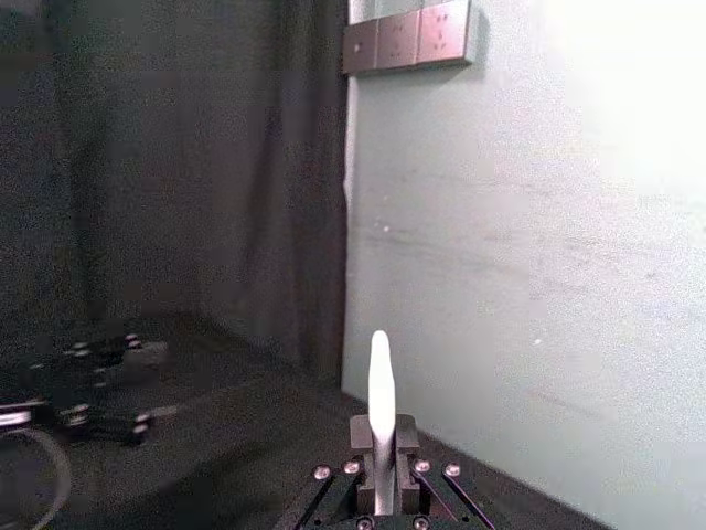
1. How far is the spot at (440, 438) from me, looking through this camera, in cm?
86.2 cm
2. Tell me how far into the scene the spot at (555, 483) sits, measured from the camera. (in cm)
72.2 cm
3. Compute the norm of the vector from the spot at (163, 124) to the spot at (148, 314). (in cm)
35.8 cm
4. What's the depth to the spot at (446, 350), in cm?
82.7 cm
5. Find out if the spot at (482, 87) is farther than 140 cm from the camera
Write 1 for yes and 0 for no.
0
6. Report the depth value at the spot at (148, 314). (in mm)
839 mm
